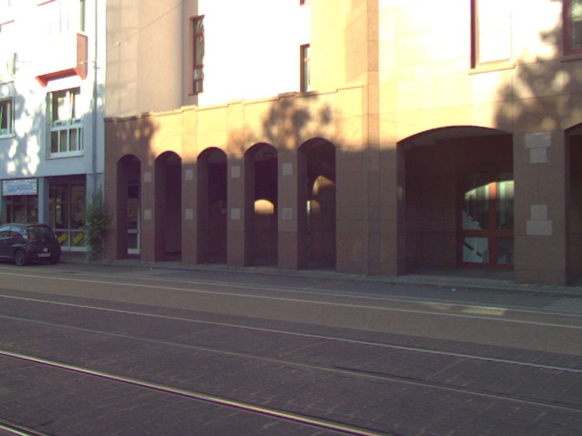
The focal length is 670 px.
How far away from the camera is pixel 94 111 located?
2304cm

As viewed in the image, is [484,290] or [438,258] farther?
[438,258]

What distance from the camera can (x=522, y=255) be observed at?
761 inches

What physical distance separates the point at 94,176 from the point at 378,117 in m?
10.7

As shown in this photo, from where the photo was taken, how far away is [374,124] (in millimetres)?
17648

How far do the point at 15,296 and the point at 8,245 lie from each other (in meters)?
12.9

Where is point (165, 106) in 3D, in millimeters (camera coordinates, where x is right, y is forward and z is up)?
(-4069, 21261, 3511)

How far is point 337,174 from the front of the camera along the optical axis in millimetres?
21394

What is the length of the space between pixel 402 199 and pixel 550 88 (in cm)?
412

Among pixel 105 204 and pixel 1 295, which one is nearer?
pixel 1 295

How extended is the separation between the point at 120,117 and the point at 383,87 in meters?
9.50

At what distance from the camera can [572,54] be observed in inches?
607

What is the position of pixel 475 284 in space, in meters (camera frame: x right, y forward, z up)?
(3.96, 15.76, -1.41)

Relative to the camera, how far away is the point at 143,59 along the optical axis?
24.6m

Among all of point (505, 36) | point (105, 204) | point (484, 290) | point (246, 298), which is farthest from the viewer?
point (105, 204)

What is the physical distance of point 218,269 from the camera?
60.7ft

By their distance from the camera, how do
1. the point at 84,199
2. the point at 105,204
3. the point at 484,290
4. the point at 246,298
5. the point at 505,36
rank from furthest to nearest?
the point at 84,199, the point at 105,204, the point at 505,36, the point at 484,290, the point at 246,298

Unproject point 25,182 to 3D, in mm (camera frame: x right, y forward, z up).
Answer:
(-10523, 25292, 1345)

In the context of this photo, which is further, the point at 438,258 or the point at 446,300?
the point at 438,258

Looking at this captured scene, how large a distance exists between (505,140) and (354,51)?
15.3 feet

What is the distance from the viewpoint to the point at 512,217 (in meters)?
19.4

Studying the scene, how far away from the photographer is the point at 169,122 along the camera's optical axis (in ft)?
69.9

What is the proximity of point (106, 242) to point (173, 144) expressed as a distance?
444 cm
